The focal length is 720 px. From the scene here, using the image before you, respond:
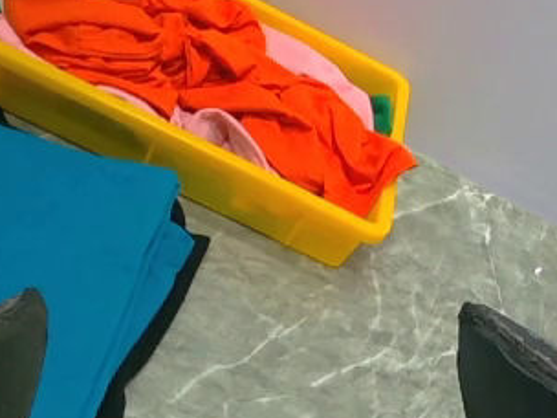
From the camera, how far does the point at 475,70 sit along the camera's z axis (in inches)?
27.42

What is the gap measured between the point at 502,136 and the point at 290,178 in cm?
28.0

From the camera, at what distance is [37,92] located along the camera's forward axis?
0.52 meters

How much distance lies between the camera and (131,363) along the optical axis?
42.6 cm

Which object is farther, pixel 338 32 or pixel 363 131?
pixel 338 32

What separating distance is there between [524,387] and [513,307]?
56.4 cm

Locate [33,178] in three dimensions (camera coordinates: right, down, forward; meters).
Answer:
(-0.154, -0.019, 0.453)

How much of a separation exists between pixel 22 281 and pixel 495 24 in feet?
1.59

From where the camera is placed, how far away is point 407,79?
718 mm

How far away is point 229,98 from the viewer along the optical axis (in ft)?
1.88

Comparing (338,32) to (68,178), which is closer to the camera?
(68,178)

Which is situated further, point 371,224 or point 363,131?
point 363,131

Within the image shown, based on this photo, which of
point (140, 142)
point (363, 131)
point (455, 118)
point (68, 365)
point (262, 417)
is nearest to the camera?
point (68, 365)

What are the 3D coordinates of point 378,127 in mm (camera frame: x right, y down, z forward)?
(90, -73, 650)

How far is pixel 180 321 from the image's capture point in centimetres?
48.2

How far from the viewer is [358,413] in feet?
1.61

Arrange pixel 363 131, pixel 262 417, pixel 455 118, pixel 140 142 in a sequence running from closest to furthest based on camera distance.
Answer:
1. pixel 262 417
2. pixel 140 142
3. pixel 363 131
4. pixel 455 118

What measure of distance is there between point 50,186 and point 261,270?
0.563 ft

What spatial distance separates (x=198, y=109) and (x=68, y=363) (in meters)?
0.25

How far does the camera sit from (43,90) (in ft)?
1.69

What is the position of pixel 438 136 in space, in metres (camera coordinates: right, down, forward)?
(0.166, -0.075, 0.746)

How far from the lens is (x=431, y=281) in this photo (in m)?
0.62

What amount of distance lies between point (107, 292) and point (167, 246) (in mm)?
66
